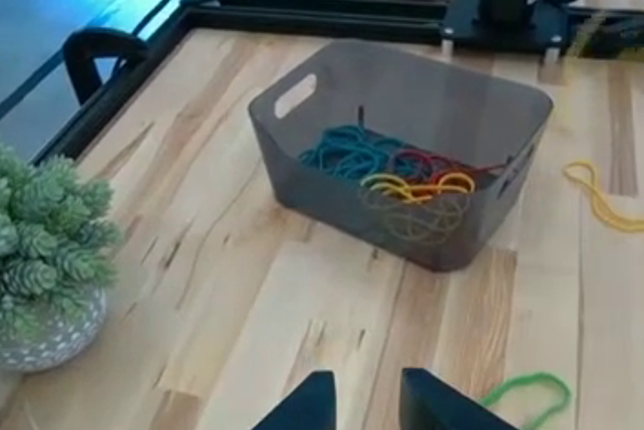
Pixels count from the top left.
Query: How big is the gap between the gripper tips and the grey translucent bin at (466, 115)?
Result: 41.8 centimeters
